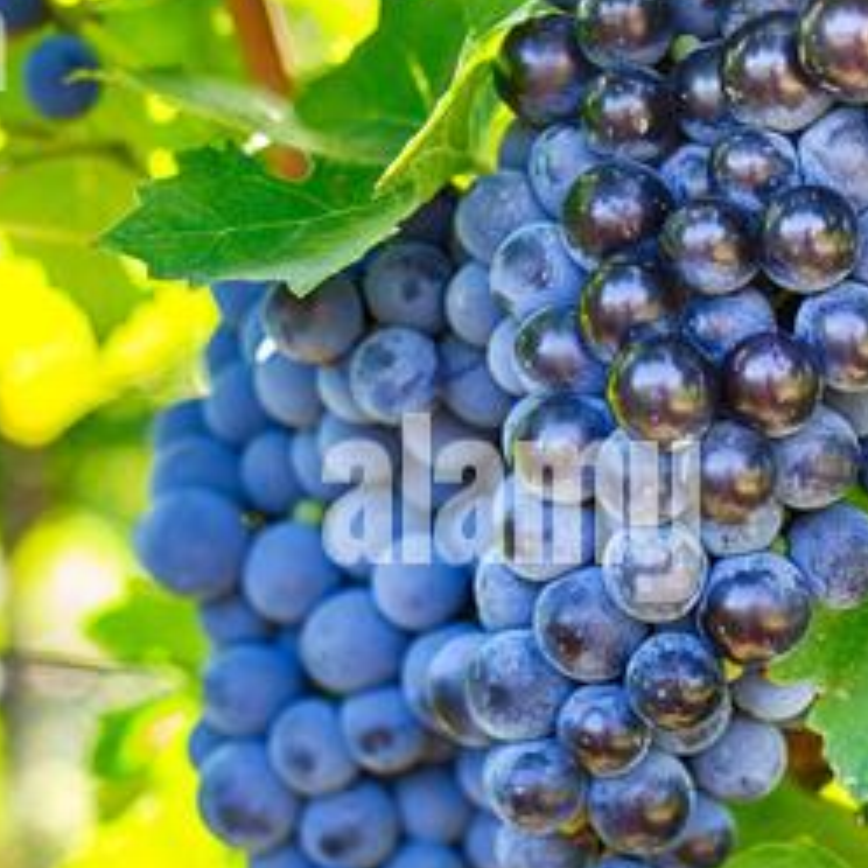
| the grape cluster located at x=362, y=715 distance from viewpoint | 0.39 m. |
